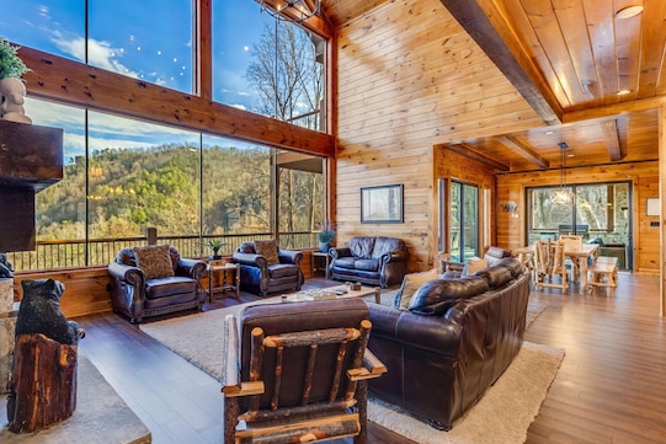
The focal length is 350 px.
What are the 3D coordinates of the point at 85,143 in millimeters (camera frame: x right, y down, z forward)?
(-3389, -1074, 4521)

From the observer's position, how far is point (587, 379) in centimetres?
281

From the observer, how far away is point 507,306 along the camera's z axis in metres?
2.57

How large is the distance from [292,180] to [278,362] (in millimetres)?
7175

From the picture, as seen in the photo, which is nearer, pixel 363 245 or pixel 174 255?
pixel 174 255

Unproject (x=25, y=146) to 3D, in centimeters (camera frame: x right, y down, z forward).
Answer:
(-135, -33, 144)

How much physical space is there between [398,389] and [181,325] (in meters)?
2.77

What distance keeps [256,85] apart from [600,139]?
6.95 metres

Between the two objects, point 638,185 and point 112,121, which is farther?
point 638,185

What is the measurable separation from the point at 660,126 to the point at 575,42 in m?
2.61

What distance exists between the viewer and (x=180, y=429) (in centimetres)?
199

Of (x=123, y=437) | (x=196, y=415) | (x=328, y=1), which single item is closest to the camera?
(x=123, y=437)

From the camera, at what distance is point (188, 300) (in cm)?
442

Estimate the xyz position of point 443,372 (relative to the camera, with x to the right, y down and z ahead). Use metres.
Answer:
(0.62, 0.85, 1.98)

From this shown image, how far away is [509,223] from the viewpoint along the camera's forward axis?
10.6 m

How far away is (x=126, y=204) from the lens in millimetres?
5849

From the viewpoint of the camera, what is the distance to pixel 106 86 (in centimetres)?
454

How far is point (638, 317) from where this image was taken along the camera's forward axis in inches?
181

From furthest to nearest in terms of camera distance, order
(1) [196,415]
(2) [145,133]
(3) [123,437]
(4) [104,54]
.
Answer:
(2) [145,133], (4) [104,54], (1) [196,415], (3) [123,437]

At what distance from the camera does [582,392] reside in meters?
2.59

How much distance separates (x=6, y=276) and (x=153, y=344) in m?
1.38

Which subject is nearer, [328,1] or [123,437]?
[123,437]

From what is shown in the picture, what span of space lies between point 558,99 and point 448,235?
354cm
